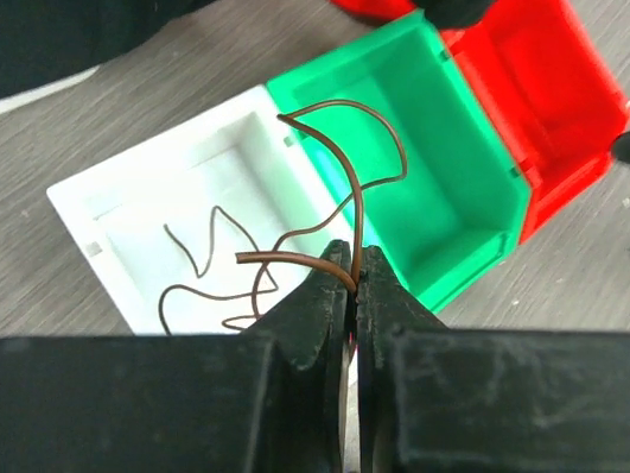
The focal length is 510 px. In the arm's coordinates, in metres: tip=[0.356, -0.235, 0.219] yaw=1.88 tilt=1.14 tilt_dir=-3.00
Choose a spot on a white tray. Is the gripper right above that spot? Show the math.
White tray: at (228, 161)
Spot straight below the gripper: (250, 287)
Gap right in the image ≈ -0.020 m
Gap up in the image ≈ 0.083 m
Image right, in the arm's axes = (cos(yaw), sin(yaw)) = (cos(1.88), sin(1.88)) = (-0.304, 0.953)
Image up, in the arm's axes = (-sin(yaw), cos(yaw)) = (-0.953, -0.304)
Move = gap right × image right + gap up × image up = -0.020 × (-0.304, 0.953) + 0.083 × (-0.953, -0.304) = (-0.073, -0.044) m
Target = tip + move = (0.356, -0.235) + (-0.073, -0.044) = (0.283, -0.279) m
Length of the move = √((-0.073)² + (-0.044)²) = 0.085 m
Lined up (within 0.02 m)? 0.085 ≥ 0.02, so no
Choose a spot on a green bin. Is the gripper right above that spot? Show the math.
Green bin: at (445, 216)
Spot straight below the gripper: (250, 287)
Gap right in the image ≈ 0.146 m
Gap up in the image ≈ 0.056 m
Image right, in the arm's axes = (cos(yaw), sin(yaw)) = (cos(1.88), sin(1.88)) = (-0.304, 0.953)
Image up, in the arm's axes = (-sin(yaw), cos(yaw)) = (-0.953, -0.304)
Move = gap right × image right + gap up × image up = 0.146 × (-0.304, 0.953) + 0.056 × (-0.953, -0.304) = (-0.098, 0.122) m
Target = tip + move = (0.356, -0.235) + (-0.098, 0.122) = (0.258, -0.113) m
Length of the move = √((-0.098)² + 0.122²) = 0.156 m
Lined up (within 0.02 m)? 0.156 ≥ 0.02, so no
